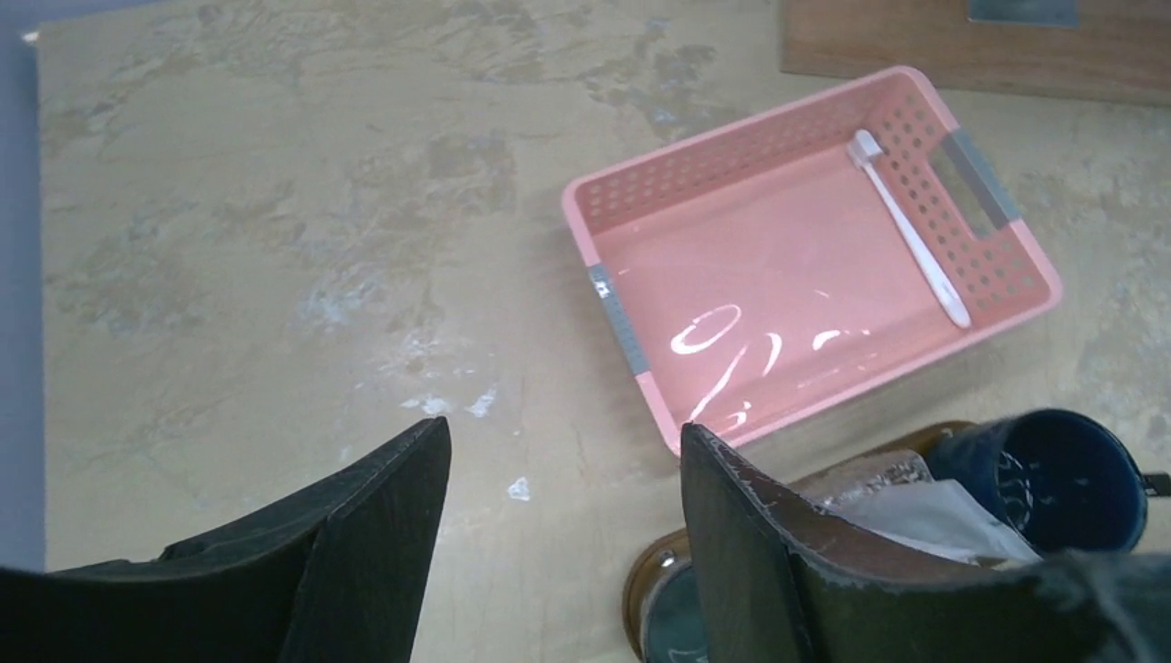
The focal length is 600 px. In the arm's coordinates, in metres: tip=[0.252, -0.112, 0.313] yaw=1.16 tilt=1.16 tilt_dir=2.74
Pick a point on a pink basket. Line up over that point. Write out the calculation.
Pink basket: at (773, 310)
Where the gripper would land: (584, 496)
Gap right in the picture ~ 0.150 m
Gap up in the picture ~ 0.146 m
Picture right, in the arm's axes = (cos(yaw), sin(yaw)) = (cos(1.16), sin(1.16)) = (0.399, 0.917)
Picture up, in the arm's axes = (-sin(yaw), cos(yaw)) = (-0.917, 0.399)
Move = gap right * picture right + gap up * picture up = 0.150 * (0.399, 0.917) + 0.146 * (-0.917, 0.399) = (-0.074, 0.196) m
New position = tip + move = (0.252, -0.112) + (-0.074, 0.196) = (0.178, 0.084) m
Distance to move = sqrt((-0.074)**2 + 0.196**2) = 0.210 m
Lined up already (within 0.02 m)? 0.210 >= 0.02, so no
